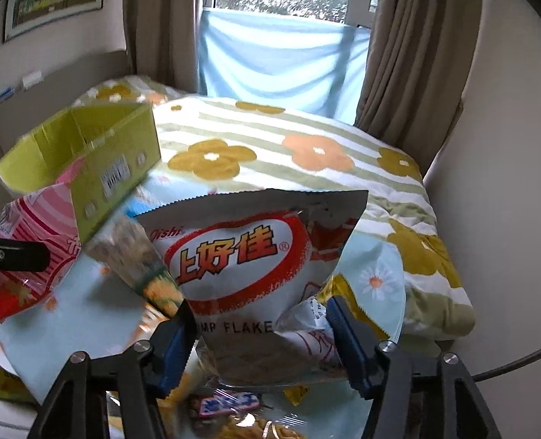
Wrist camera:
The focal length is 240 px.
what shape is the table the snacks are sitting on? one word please round
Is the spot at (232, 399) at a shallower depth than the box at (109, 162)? Yes.
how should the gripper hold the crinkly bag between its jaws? gently, without crushing what's inside
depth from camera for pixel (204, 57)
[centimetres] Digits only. 129.8
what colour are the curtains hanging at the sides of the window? the curtains are brown.
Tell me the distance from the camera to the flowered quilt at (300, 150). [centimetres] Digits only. 87.0
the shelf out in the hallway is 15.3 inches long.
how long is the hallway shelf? the hallway shelf is 15.3 inches long.
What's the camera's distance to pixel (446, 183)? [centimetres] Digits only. 88.5
